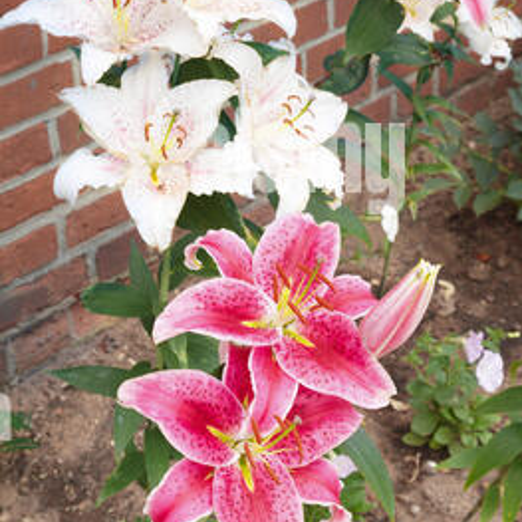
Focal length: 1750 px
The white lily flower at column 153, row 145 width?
I'd estimate 0.17 metres.
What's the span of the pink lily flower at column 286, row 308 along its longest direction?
Roughly 0.20 metres at its longest.
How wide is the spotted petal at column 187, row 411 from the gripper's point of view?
That'd be about 0.06 metres.
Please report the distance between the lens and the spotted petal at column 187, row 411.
I'd estimate 1.39 metres.
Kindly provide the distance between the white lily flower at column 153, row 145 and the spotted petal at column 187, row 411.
Roughly 0.23 metres in a straight line.
